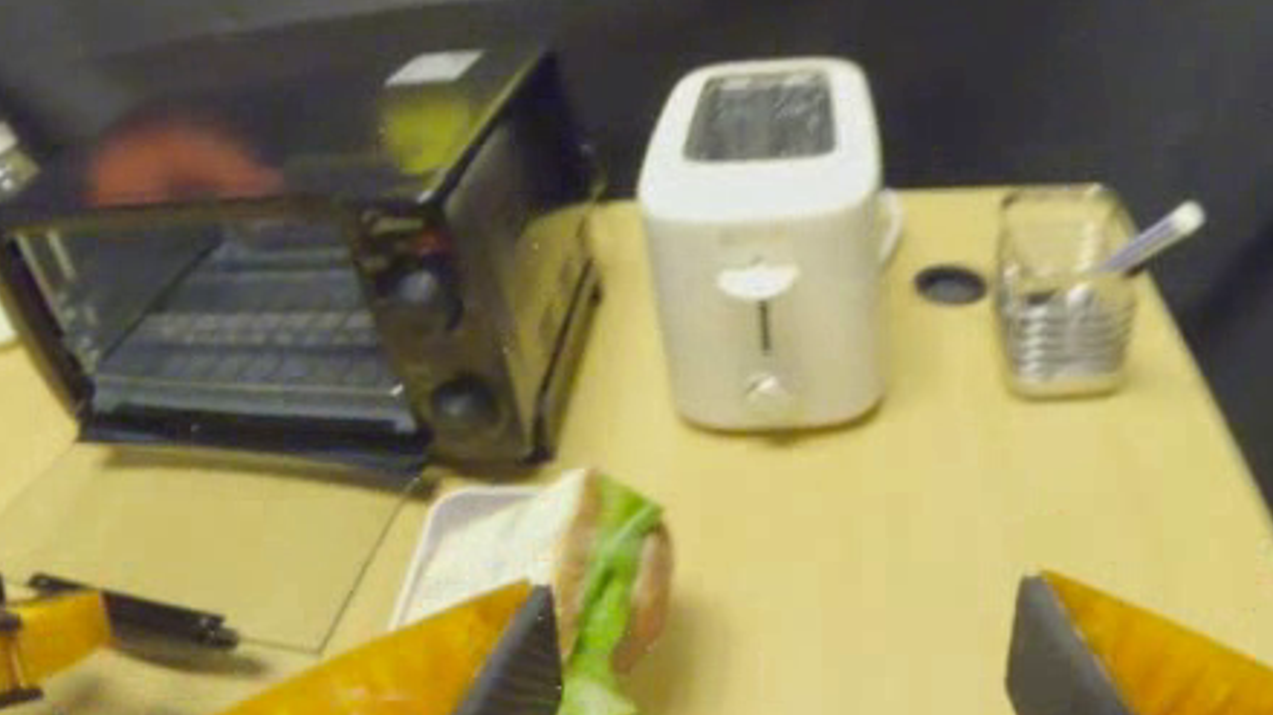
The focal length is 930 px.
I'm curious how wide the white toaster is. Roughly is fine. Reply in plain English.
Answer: My estimate is 122 millimetres.
